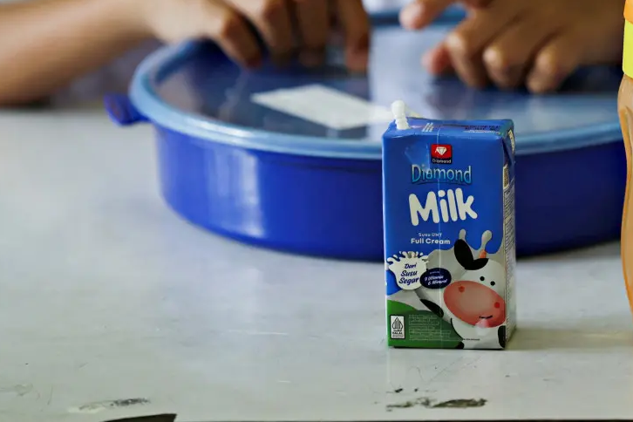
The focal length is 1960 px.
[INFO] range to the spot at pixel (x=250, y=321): 32.7 in
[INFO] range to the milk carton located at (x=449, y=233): 30.5 in
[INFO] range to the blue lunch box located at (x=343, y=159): 34.0 in
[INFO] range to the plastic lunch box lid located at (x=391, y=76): 41.0 in
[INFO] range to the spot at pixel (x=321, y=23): 41.2 in
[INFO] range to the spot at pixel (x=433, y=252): 30.6 in
